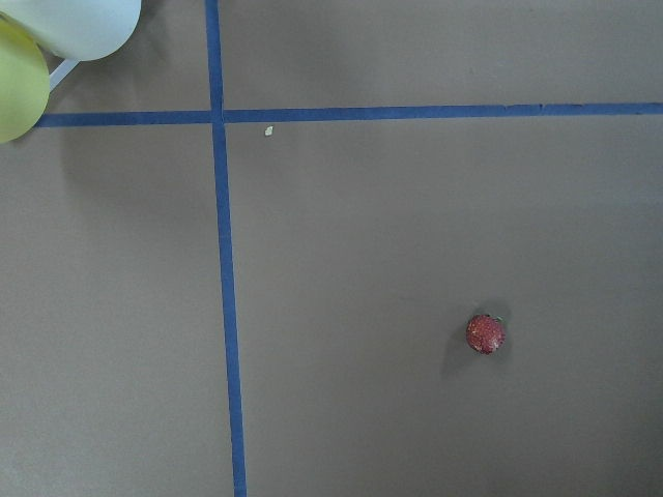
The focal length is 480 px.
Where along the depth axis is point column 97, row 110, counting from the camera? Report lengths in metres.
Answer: 0.361 metres
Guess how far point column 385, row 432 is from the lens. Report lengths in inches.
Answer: 15.9 inches
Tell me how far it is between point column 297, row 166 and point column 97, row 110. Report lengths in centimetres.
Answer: 15.5 centimetres
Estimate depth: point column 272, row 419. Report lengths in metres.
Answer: 0.393 metres
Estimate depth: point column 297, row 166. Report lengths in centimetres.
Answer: 38.0 centimetres
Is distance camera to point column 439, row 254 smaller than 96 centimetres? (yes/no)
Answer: Yes
